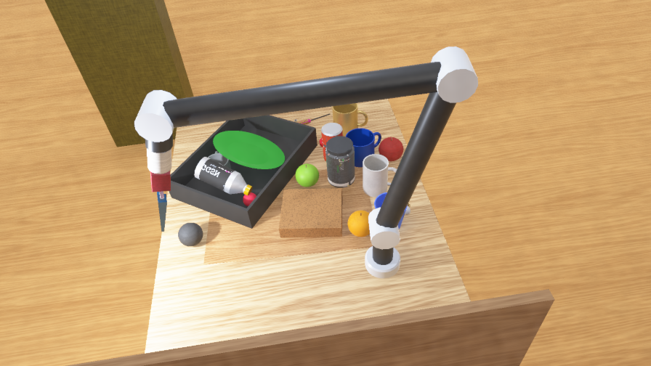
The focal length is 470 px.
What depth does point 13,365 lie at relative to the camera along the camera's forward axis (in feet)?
5.807

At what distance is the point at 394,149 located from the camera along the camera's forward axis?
145.2cm

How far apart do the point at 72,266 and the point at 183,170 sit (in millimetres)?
1027

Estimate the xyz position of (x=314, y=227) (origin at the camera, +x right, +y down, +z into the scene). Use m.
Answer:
(-0.029, 0.122, 1.275)

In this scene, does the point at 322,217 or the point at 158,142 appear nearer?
the point at 158,142

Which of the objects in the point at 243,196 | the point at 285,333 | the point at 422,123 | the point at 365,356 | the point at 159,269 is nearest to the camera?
the point at 285,333

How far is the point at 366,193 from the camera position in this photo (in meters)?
1.403

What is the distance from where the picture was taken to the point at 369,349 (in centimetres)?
79.0

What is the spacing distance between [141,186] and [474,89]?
203.4 cm

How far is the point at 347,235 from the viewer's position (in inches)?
51.15

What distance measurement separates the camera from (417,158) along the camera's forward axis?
36.60 inches

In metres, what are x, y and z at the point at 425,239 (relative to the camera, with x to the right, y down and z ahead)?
(0.272, 0.153, 1.275)

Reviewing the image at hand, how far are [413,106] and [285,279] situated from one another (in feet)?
5.981

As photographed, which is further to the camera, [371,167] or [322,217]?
[371,167]

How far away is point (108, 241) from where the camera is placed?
217.6cm

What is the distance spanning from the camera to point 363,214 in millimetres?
1262

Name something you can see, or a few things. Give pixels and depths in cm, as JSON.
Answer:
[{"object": "bottle", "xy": [221, 177], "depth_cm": 133.5}, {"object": "mug", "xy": [375, 179], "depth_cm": 134.2}, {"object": "ball", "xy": [190, 234], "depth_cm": 126.3}, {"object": "plate", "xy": [248, 149], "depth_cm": 151.8}]

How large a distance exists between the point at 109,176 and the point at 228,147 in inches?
51.81
